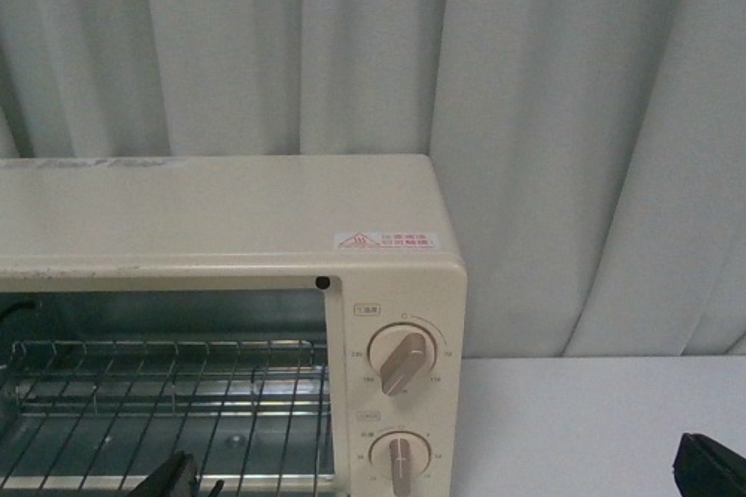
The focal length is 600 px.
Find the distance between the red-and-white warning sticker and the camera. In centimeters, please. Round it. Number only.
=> 32
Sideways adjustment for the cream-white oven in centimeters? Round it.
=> left by 24
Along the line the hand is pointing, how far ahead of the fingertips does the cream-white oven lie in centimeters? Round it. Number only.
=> 30
